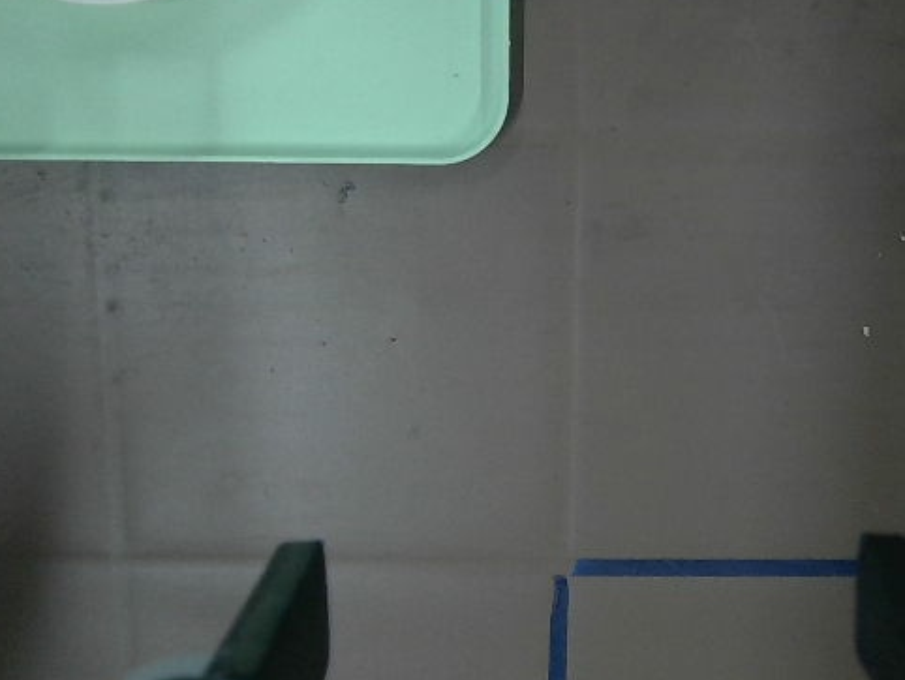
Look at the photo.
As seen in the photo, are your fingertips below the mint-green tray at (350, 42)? Yes.
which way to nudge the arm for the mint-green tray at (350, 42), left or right Left.
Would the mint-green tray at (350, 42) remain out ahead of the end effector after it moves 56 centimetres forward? No.
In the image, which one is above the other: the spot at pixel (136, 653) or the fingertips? The fingertips.
